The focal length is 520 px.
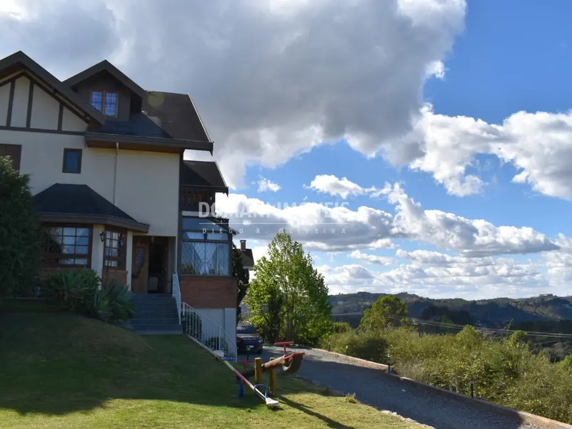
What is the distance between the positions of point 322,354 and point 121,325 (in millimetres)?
10056

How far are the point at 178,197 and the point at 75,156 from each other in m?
4.16

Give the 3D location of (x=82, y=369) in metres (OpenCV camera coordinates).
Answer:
(-4.18, 3.19, 10.66)

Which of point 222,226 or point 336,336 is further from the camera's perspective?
point 336,336

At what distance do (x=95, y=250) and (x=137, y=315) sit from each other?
271 cm

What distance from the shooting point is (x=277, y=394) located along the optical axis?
10139 mm

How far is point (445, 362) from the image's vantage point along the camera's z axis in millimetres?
13440

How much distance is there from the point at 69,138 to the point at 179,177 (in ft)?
14.2

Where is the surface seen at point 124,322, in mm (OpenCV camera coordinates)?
(-4988, 3328, 16062)

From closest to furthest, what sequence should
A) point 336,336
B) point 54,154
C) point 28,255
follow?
point 28,255 < point 54,154 < point 336,336

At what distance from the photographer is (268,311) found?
30812 millimetres

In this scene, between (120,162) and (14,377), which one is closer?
(14,377)

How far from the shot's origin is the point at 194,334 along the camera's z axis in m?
17.9

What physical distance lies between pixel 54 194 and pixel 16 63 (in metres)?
4.84

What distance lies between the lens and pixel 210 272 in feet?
68.8

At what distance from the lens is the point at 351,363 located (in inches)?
756

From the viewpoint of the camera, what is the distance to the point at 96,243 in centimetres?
1781

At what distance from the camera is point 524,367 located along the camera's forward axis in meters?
11.4

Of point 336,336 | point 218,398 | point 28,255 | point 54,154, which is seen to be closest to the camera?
point 218,398

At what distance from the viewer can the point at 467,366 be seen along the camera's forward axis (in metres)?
12.7

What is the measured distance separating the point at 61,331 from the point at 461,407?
9.45 m

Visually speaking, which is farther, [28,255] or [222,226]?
[222,226]

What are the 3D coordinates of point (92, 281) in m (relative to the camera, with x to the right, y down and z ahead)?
(-5.79, 2.00, 15.53)
